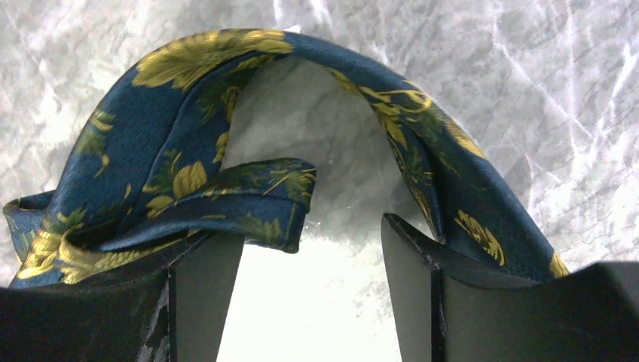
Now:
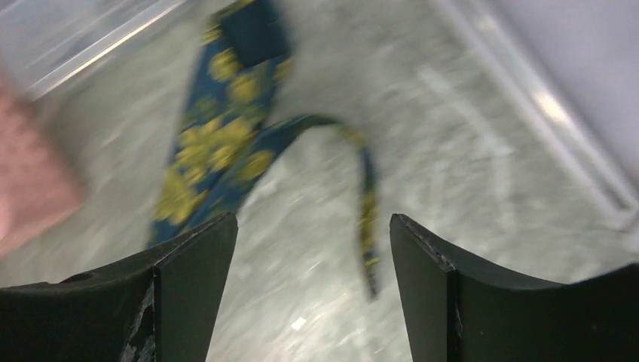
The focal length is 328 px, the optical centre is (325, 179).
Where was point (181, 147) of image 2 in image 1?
out of view
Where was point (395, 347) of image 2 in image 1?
hidden
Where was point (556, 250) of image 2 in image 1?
out of view
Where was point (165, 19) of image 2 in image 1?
out of view
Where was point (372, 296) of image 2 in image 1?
hidden
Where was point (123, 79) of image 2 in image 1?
out of view
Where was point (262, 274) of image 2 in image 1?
hidden
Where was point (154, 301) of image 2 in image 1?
on the gripper
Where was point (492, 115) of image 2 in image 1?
out of view
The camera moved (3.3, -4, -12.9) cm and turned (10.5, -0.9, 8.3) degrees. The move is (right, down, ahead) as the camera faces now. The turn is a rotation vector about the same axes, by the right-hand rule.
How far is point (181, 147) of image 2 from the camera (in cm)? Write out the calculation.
In image 1: out of view, so can't triangulate
Estimated depth ≈ 26.3 cm
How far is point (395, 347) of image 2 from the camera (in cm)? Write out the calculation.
In image 1: hidden, so can't triangulate
Estimated depth ≈ 28.7 cm
